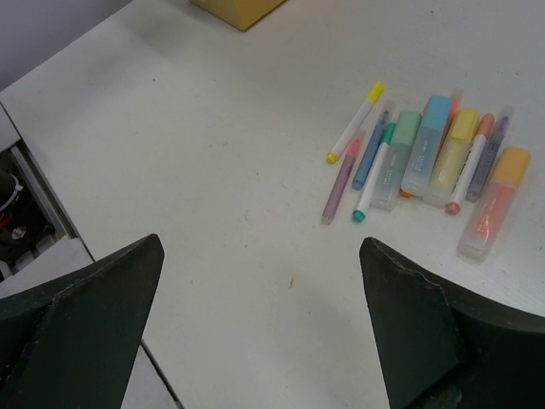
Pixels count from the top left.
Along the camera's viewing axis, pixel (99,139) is 0.53 m out.
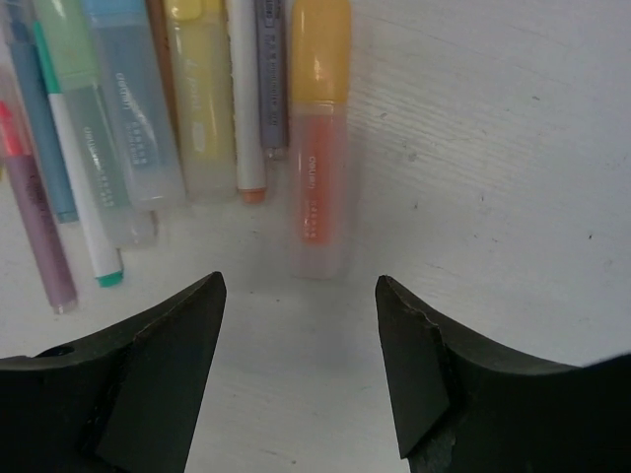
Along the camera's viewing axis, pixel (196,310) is 0.12 m out.
